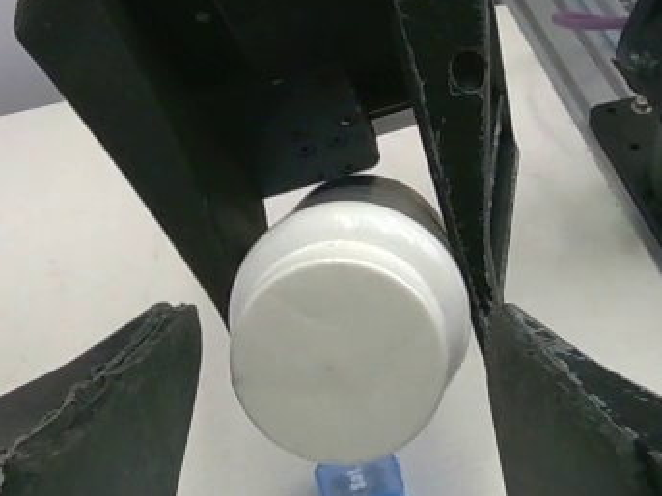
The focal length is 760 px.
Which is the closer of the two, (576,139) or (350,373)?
(350,373)

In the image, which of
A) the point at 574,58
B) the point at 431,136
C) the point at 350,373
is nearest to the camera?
the point at 350,373

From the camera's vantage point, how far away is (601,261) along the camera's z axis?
446 mm

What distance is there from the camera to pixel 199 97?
0.621 feet

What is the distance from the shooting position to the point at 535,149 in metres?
0.516

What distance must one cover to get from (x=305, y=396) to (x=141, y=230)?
416 mm

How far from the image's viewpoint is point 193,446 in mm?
412

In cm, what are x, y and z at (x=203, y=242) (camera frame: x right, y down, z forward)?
(-3.0, -0.2, 18.2)

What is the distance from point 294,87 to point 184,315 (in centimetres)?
7.4

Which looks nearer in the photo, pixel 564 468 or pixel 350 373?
pixel 564 468

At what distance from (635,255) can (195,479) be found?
280mm

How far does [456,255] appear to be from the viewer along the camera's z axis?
0.174 metres

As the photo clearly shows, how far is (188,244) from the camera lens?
0.599 ft

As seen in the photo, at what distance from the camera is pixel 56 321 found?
487mm

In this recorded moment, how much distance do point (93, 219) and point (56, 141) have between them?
10.9 cm

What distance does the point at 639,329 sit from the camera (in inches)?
16.23

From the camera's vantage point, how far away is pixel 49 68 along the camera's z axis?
6.42 inches

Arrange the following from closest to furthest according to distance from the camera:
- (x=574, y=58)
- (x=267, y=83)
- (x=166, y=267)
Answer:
1. (x=267, y=83)
2. (x=166, y=267)
3. (x=574, y=58)

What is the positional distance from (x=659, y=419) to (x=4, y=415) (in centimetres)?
7.7

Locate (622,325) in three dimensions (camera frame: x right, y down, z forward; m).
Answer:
(0.160, 0.042, 0.415)

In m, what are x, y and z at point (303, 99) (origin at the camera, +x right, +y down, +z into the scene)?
(-0.007, -0.038, 0.193)

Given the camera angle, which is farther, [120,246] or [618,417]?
[120,246]

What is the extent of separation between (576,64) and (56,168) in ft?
1.343
